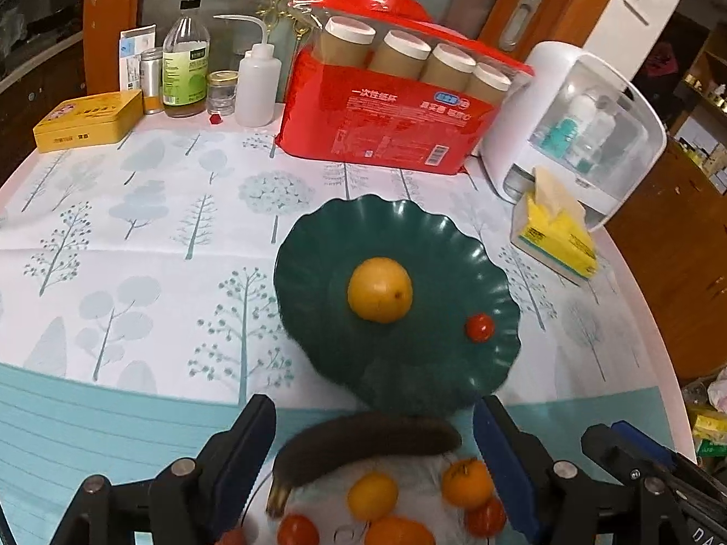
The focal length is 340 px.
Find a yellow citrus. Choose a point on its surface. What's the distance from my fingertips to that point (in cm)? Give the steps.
Where the fingertips would meet: pixel (369, 403), depth ≈ 13.1 cm
Yellow citrus: pixel (379, 287), depth ≈ 25.9 cm
Ahead = object depth - fingertip depth = 25.9 - 13.1 = 12.8 cm
Right of the fingertips ≈ 0.8 cm
Down from the fingertips ≈ -5.6 cm
Straight-line distance = √(ahead² + right² + down²) = √(12.8² + 0.8² + (-5.6)²) = 14.0 cm
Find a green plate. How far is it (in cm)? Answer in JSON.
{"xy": [419, 364], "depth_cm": 28.5}
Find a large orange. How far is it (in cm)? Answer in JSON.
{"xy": [468, 485], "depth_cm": 21.0}
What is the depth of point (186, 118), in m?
0.399
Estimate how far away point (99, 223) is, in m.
0.264
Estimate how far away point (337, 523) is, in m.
0.202
